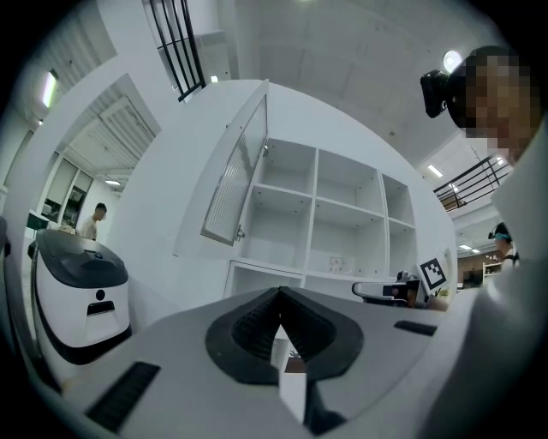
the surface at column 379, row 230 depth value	56.6 cm
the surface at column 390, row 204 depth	77.1 cm
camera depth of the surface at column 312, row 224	51.0 cm
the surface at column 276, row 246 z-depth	70.6 cm
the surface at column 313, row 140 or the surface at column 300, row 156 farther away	the surface at column 313, row 140
